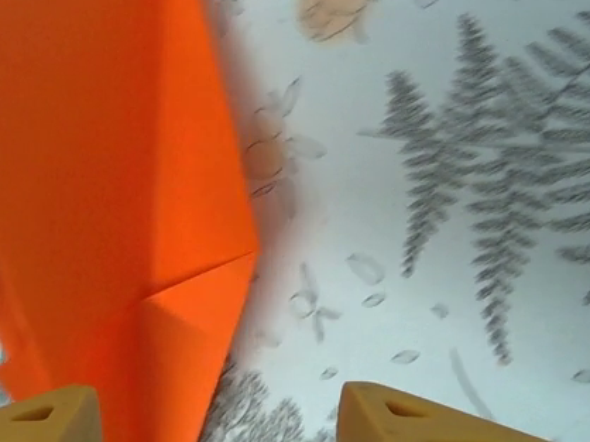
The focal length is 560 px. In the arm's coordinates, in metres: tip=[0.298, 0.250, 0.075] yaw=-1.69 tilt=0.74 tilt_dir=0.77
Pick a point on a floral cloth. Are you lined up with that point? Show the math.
Floral cloth: at (442, 40)
Spot straight below the gripper: (356, 336)
Offset right in the picture ≈ 0.021 m
Offset up in the picture ≈ 0.073 m
Picture right, in the arm's axes = (cos(yaw), sin(yaw)) = (cos(-1.69), sin(-1.69)) = (-0.119, -0.993)
Picture up, in the arm's axes = (-sin(yaw), cos(yaw)) = (0.993, -0.119)
Move = offset right · picture right + offset up · picture up = 0.021 · (-0.119, -0.993) + 0.073 · (0.993, -0.119) = (0.070, -0.030) m
Target = tip + move = (0.298, 0.250) + (0.070, -0.030) = (0.368, 0.220) m
Distance to move = √(0.070² + (-0.030)²) = 0.076 m
Lined up (within 0.02 m)? 0.076 ≥ 0.02, so no
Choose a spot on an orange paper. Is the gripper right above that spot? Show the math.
Orange paper: at (75, 86)
Spot straight below the gripper: (356, 336)
Offset right in the picture ≈ -0.066 m
Offset up in the picture ≈ 0.067 m
Picture right, in the arm's axes = (cos(yaw), sin(yaw)) = (cos(-1.69), sin(-1.69)) = (-0.119, -0.993)
Picture up, in the arm's axes = (-sin(yaw), cos(yaw)) = (0.993, -0.119)
Move = offset right · picture right + offset up · picture up = -0.066 · (-0.119, -0.993) + 0.067 · (0.993, -0.119) = (0.074, 0.058) m
Target = tip + move = (0.298, 0.250) + (0.074, 0.058) = (0.372, 0.308) m
Distance to move = √(0.074² + 0.058²) = 0.094 m
Lined up (within 0.02 m)? 0.094 ≥ 0.02, so no
